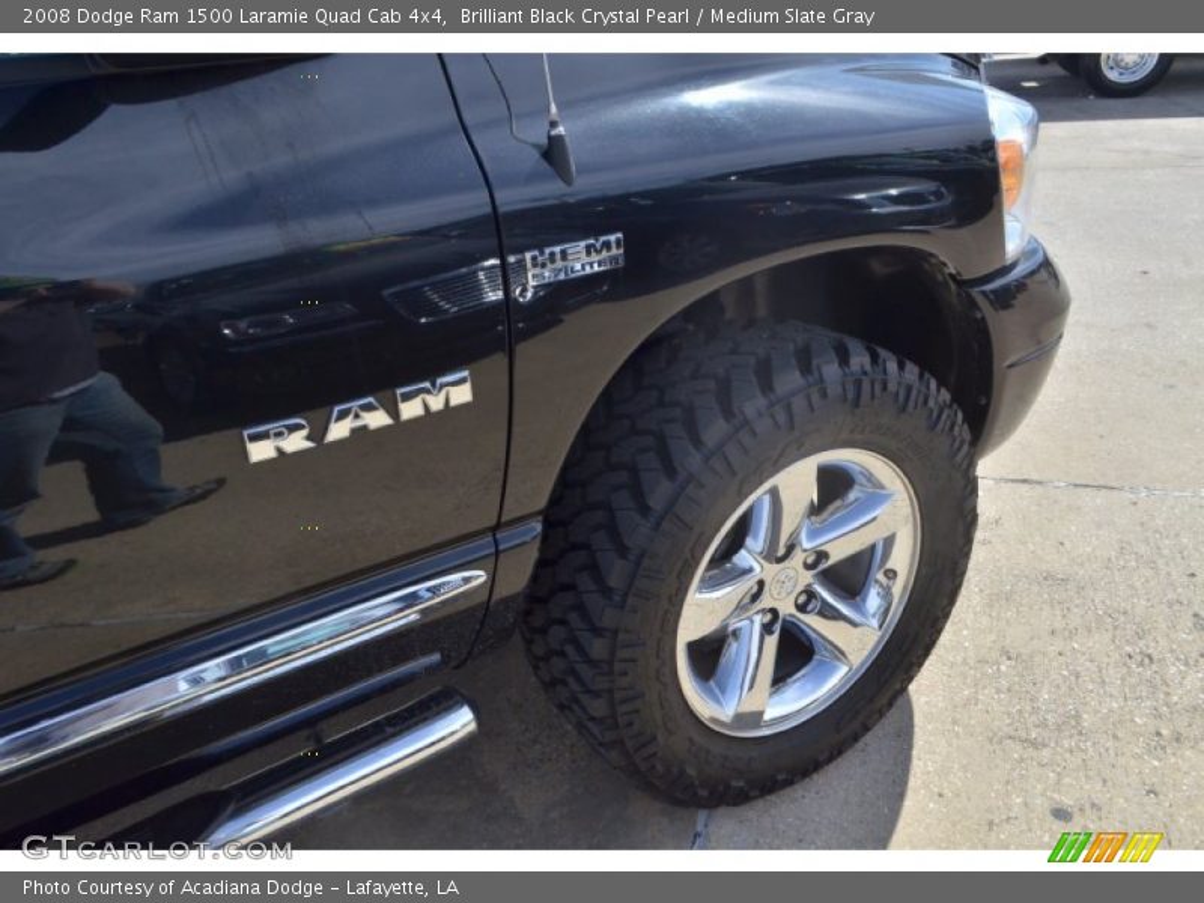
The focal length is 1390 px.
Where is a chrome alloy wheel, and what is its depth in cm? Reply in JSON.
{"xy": [798, 593], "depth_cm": 252.5}
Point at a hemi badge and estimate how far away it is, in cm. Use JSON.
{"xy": [574, 259], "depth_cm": 201.5}
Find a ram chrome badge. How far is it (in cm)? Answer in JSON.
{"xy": [360, 416], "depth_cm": 193.8}
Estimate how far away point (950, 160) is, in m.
2.346
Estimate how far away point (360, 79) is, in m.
1.932
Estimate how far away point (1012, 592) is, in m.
3.185
